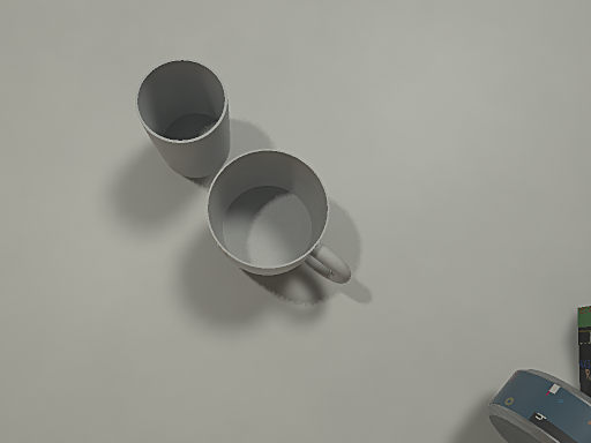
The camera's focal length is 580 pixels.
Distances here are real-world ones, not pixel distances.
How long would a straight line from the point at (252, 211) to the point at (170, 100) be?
9 centimetres
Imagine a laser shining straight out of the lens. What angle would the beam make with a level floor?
77 degrees
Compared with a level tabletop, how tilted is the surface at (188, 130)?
0 degrees
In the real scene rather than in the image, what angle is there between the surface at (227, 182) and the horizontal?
87 degrees
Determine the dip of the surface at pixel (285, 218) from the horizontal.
0 degrees
